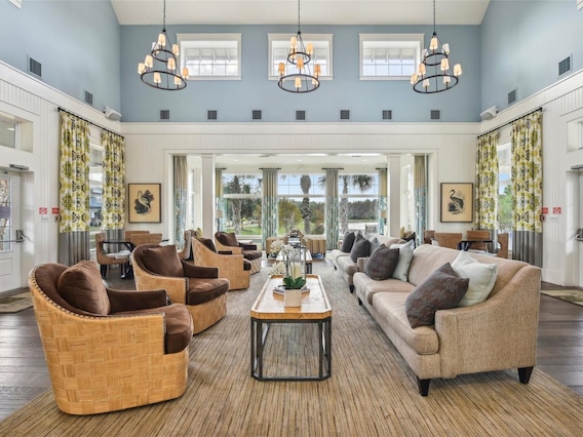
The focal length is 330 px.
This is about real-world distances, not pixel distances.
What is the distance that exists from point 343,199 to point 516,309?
10445mm

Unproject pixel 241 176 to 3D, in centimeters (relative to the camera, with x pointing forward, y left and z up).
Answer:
(1301, 191, 161)

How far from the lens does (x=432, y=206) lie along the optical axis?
871 cm

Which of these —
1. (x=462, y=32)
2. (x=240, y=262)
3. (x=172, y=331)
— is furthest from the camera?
(x=462, y=32)

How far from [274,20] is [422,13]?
3.73 meters

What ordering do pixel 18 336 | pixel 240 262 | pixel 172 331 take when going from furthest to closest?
pixel 240 262 > pixel 18 336 > pixel 172 331

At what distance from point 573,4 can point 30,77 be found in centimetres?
947

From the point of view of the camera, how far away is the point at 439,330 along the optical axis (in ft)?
7.50

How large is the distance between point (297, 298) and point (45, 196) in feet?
19.2

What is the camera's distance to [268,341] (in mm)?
3400

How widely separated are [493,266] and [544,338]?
5.69ft

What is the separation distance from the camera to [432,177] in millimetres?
8646

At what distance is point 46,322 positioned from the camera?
2119 mm

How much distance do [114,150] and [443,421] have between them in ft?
28.6

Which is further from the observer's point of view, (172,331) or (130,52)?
(130,52)

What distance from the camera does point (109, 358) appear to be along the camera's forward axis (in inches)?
85.8

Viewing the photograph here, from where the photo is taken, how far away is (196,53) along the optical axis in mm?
9055

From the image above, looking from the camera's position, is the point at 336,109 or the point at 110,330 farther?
the point at 336,109

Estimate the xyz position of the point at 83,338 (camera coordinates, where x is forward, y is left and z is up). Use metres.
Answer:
(2.14, 1.29, -0.75)

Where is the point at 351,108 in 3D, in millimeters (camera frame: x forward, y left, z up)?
(8626, -1567, 2862)

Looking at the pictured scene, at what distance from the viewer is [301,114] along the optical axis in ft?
28.4

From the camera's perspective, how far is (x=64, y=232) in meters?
6.55

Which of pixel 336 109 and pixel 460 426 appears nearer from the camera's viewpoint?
pixel 460 426
